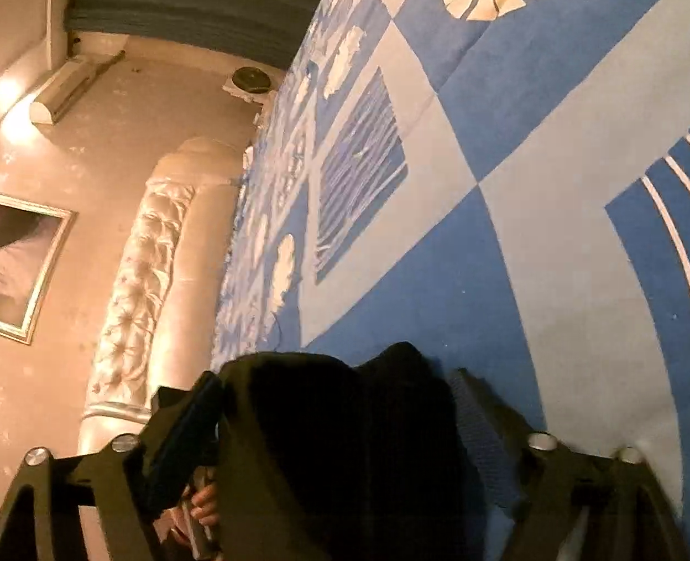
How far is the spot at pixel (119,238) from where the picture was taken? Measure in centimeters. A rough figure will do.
I'd estimate 168 centimeters.

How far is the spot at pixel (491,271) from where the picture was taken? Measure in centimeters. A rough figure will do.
I'd estimate 12 centimeters.

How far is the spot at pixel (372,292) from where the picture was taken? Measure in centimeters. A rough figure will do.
I'd estimate 20 centimeters.

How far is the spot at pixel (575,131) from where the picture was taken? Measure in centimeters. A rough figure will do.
I'd estimate 9 centimeters.

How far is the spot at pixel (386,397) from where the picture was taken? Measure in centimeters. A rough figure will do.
I'd estimate 11 centimeters.

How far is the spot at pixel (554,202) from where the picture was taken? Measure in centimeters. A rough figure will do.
I'd estimate 9 centimeters.

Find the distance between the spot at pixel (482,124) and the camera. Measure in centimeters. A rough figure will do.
About 13 centimeters from the camera.

